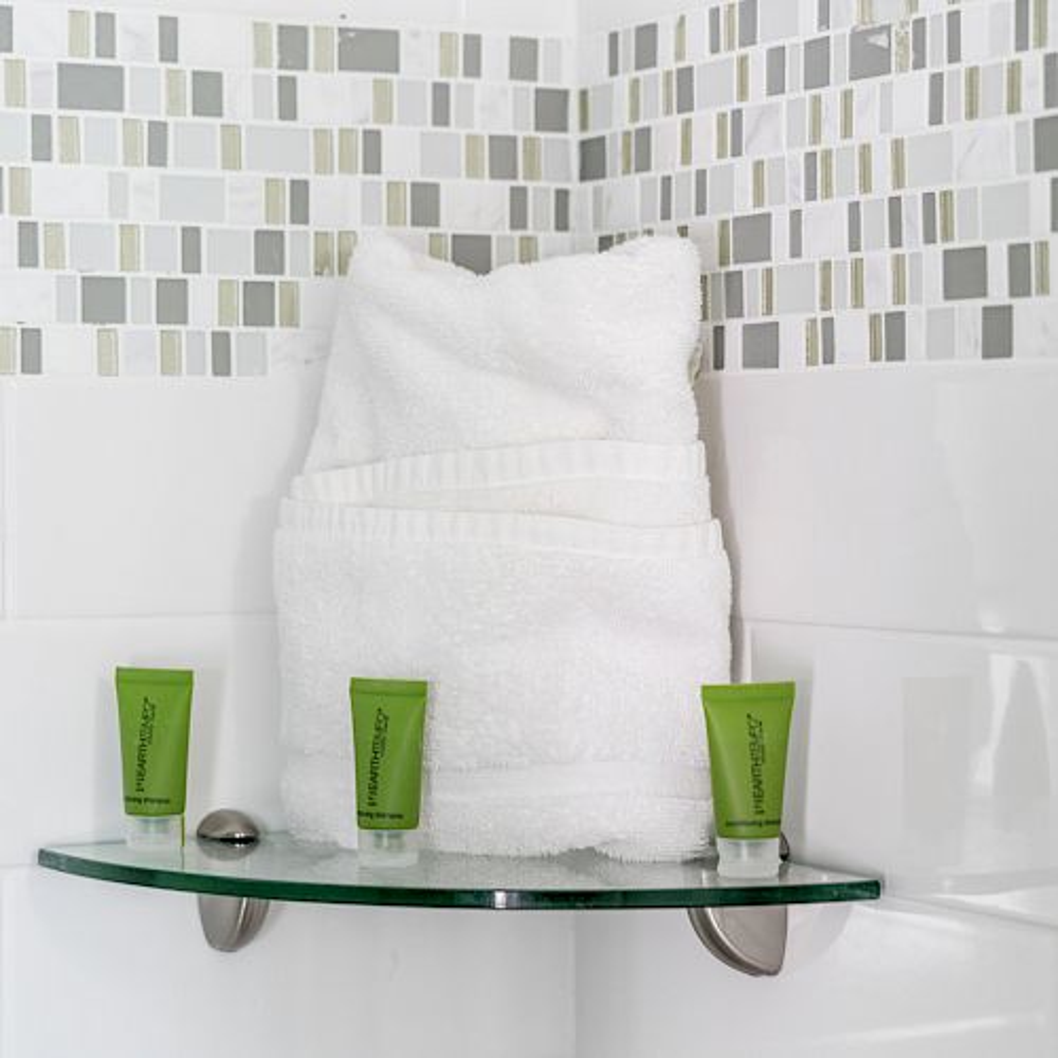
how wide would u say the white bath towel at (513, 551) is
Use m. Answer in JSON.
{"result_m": 0.2}
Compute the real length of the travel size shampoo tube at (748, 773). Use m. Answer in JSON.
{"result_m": 0.1}
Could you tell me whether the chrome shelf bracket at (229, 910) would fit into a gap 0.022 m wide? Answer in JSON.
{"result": false}
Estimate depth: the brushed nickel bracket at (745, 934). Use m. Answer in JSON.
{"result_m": 1.4}
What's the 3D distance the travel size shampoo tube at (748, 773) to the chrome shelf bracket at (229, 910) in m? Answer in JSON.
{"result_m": 0.3}
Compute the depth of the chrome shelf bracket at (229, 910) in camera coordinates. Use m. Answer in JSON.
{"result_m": 1.5}
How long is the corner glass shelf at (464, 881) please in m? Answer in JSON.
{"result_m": 0.4}
